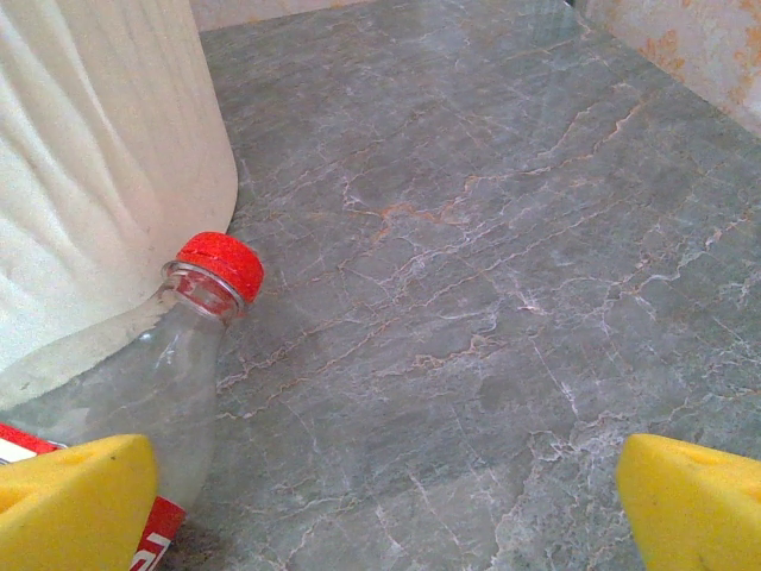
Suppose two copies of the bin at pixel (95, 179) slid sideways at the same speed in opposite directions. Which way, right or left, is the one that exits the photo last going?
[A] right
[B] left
[A]

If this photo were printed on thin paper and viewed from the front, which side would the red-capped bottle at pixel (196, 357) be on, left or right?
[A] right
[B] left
[B]

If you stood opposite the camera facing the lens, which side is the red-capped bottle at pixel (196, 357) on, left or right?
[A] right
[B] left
[A]

